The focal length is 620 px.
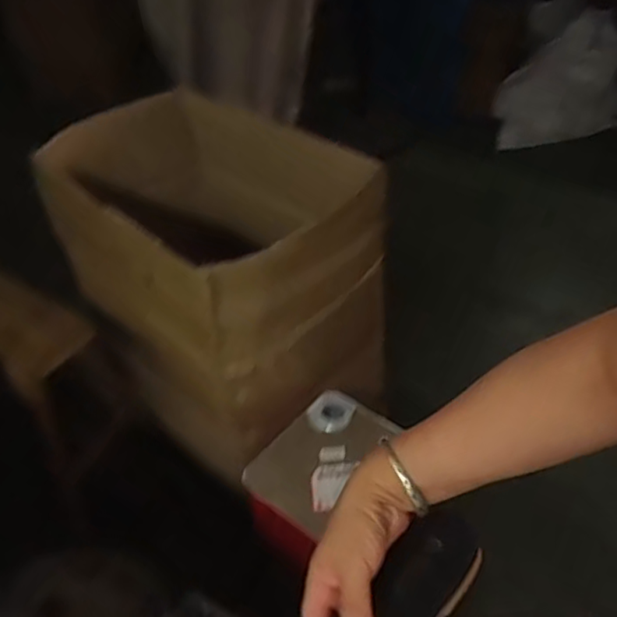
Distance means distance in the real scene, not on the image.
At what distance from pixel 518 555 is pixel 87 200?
1047mm

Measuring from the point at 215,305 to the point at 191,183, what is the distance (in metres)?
0.636

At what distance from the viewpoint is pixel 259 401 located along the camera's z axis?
104.2 cm

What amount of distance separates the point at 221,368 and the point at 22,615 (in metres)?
0.506

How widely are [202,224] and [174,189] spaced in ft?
0.368

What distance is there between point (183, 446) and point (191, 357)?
0.385m

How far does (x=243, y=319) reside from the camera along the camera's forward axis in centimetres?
92.0

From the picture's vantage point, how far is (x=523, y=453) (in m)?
0.428

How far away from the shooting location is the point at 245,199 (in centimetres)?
140.4

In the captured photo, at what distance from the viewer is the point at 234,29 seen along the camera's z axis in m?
1.444

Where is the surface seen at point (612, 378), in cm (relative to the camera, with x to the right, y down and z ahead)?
(18.4, 4.2, 37.3)

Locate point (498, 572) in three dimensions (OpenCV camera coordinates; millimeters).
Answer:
(376, 522, 1222)

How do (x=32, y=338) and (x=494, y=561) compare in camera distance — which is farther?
(x=494, y=561)

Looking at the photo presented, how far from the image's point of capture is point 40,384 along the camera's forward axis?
1094mm

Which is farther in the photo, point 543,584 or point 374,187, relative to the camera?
point 543,584

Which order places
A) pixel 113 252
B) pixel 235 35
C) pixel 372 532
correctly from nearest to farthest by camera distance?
1. pixel 372 532
2. pixel 113 252
3. pixel 235 35

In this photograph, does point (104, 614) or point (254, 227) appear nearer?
point (104, 614)

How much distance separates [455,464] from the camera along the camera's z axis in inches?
17.65

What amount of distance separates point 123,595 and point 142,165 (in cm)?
91.7

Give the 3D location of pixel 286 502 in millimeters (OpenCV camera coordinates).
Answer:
(-35, 308, 979)

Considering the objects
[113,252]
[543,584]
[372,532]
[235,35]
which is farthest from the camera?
[235,35]

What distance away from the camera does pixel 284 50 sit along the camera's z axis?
1.475 metres

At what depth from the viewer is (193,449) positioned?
51.82 inches
